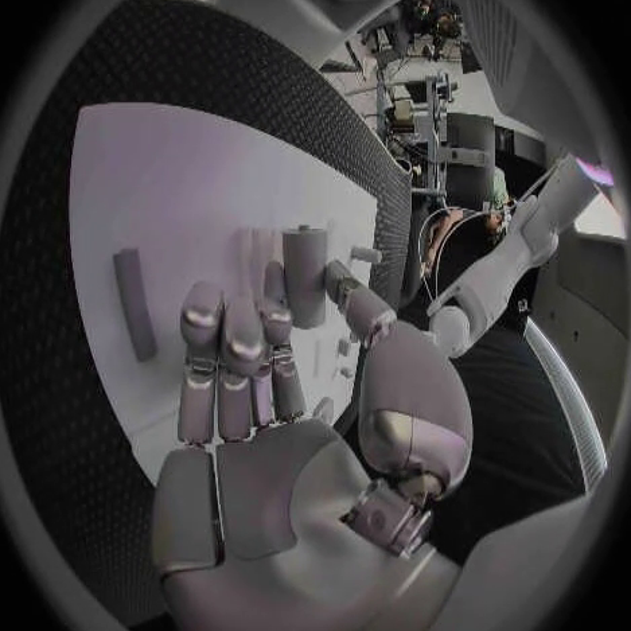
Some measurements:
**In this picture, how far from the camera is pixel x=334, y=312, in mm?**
I'd estimate 257 millimetres.

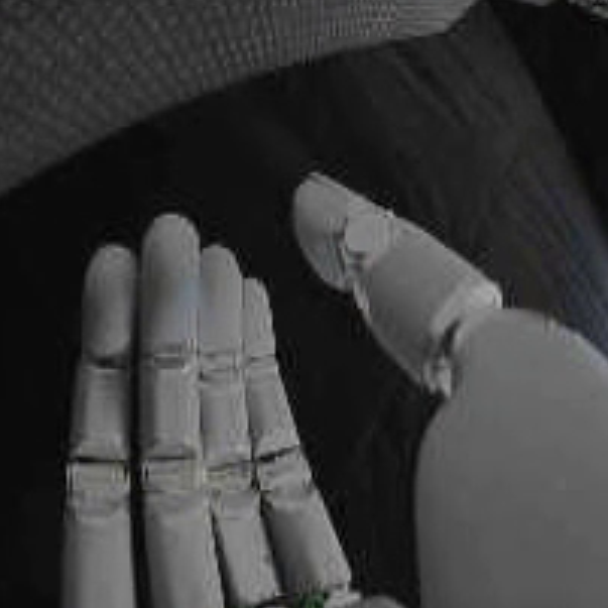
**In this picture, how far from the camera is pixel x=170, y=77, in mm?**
I'd estimate 236 millimetres.

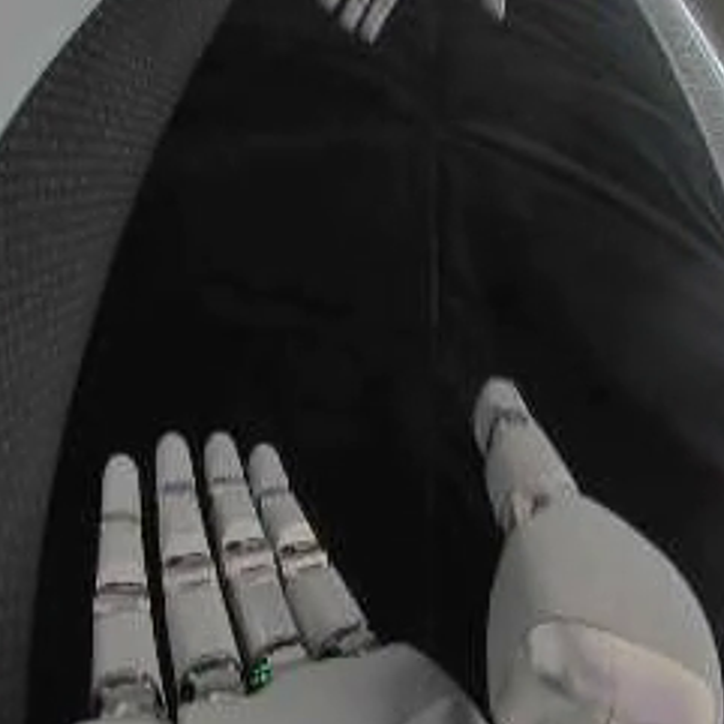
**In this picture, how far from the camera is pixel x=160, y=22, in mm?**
I'd estimate 260 millimetres.

